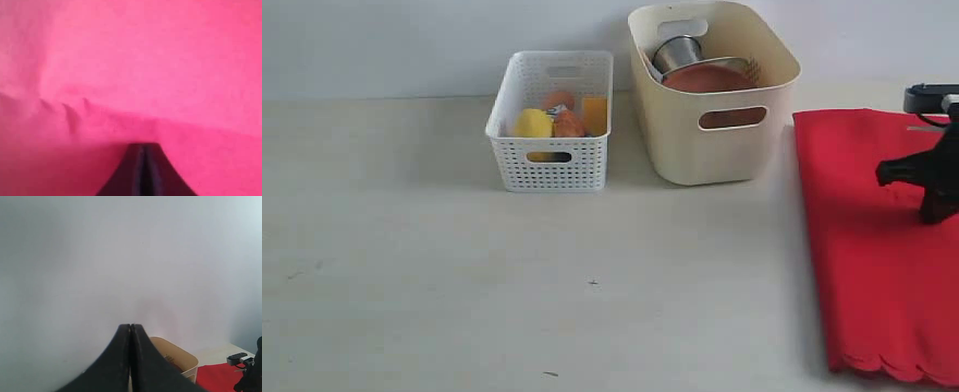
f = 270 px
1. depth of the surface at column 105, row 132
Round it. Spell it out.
Eleven centimetres.
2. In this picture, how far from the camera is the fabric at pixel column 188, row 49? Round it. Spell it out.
Eleven centimetres.
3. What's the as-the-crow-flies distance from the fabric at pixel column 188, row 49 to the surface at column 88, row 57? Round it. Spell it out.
Four centimetres.
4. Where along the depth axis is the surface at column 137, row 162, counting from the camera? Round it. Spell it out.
Ten centimetres.
